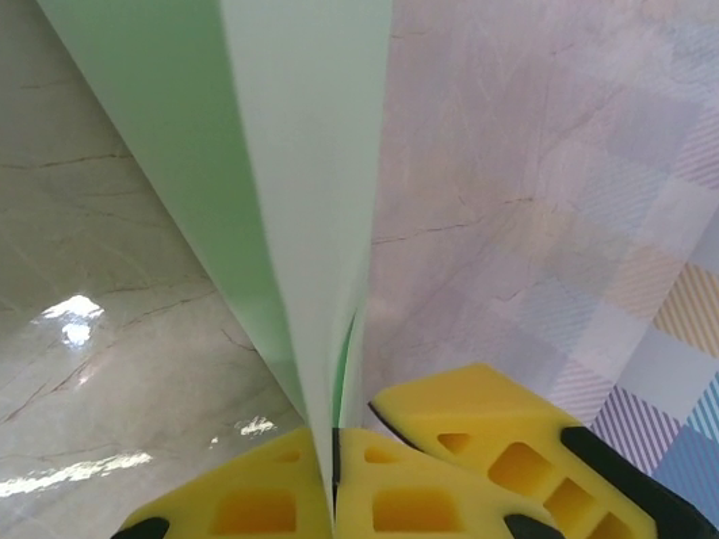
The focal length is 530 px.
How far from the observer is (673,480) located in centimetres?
65.1

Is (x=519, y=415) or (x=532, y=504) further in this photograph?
(x=519, y=415)

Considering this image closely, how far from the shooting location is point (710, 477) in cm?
63.0

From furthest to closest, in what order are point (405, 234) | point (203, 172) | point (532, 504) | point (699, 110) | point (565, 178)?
1. point (699, 110)
2. point (565, 178)
3. point (405, 234)
4. point (203, 172)
5. point (532, 504)

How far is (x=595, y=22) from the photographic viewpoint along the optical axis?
18.3 cm

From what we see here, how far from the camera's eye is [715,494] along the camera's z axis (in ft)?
2.061

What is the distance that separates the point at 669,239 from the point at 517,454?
0.413 metres

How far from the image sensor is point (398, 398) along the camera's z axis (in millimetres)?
120

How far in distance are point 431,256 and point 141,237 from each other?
10.3cm

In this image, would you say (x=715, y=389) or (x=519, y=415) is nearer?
(x=519, y=415)

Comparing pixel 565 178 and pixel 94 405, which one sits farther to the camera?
pixel 565 178

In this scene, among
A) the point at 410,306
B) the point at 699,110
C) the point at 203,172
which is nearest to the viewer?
the point at 203,172

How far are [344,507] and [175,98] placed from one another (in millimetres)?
67

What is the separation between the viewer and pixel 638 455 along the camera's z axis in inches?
26.36

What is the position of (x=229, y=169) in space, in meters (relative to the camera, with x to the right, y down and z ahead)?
(-0.025, -0.019, 0.099)

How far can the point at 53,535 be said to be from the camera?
0.367ft

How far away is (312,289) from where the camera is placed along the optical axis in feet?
0.430

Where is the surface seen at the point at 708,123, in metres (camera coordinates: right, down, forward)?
(0.240, -0.100, 0.373)

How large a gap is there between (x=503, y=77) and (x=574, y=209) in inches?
4.63

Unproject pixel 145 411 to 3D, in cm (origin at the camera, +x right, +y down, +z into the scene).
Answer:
(-4.7, 3.1, 11.5)

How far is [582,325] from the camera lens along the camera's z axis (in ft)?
1.244

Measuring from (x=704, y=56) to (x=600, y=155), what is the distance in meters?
0.109

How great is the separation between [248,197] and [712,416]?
0.696 m
